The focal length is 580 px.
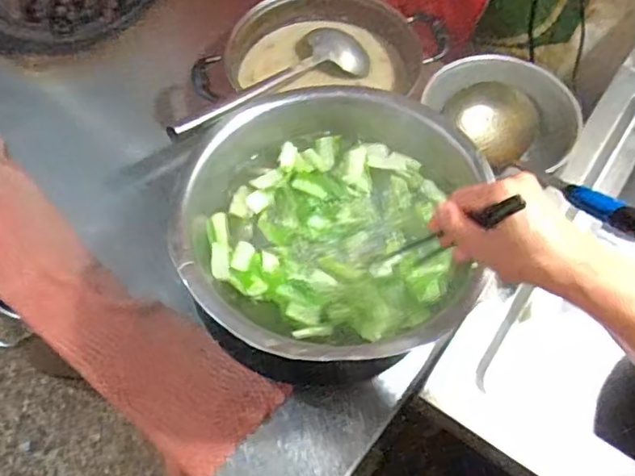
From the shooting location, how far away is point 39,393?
4.545 feet

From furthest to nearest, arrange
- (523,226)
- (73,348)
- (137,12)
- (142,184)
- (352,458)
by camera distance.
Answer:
(137,12)
(142,184)
(73,348)
(352,458)
(523,226)

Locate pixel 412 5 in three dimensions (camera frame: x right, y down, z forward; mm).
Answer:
(166, -408, 1007)

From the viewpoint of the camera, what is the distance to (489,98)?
803 millimetres

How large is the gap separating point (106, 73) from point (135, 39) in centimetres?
9.5

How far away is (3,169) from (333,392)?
53.8 centimetres

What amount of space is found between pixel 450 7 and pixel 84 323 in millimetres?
746

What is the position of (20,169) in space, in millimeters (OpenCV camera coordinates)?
(-404, -93, 783)

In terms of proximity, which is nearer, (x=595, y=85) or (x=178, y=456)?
(x=178, y=456)

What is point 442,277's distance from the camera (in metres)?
0.588

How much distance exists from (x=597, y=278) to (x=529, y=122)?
0.469 meters

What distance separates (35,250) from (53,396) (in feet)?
2.625

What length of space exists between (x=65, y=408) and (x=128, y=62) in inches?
34.82

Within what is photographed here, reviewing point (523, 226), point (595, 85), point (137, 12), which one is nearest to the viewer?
point (523, 226)

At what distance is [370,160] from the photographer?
0.667 metres

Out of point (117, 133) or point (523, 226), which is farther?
point (117, 133)

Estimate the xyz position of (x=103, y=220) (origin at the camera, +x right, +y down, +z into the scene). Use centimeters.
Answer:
(-27.8, -2.3, 74.5)

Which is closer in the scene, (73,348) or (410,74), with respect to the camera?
(73,348)

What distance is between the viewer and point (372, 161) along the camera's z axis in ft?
2.185

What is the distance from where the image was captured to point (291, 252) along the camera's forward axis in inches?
23.85

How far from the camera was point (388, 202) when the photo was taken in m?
0.647

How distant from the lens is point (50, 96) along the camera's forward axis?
33.27 inches

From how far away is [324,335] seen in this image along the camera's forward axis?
558 millimetres
